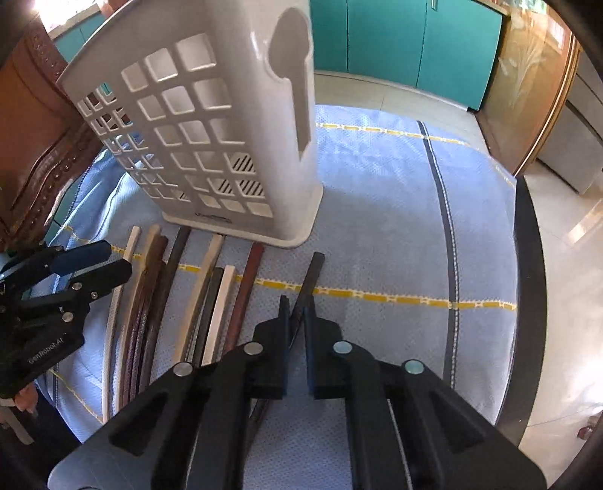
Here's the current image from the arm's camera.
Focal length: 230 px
the point at (x=275, y=264) depth estimate:
147 millimeters
closer one (the point at (x=166, y=394), the point at (x=232, y=270)):
the point at (x=166, y=394)
measured depth of the point at (x=148, y=132):
84 millimeters
depth reading for the point at (x=468, y=212):
143 millimeters
d(the point at (x=468, y=212), the point at (x=481, y=277)):
54 millimeters
the point at (x=176, y=338) ↔ the point at (x=232, y=270) distance:
61 millimeters
measured depth of the point at (x=481, y=277):
118 millimeters
